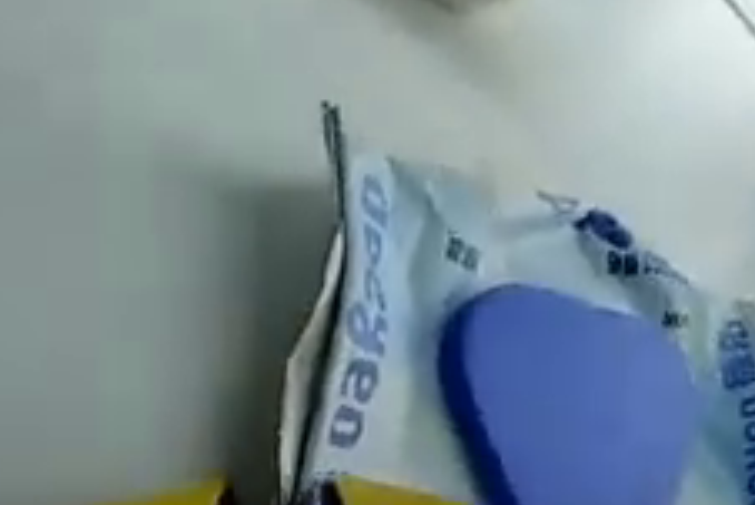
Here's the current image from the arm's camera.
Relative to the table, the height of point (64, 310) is 0.00 meters.
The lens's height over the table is 0.13 meters.
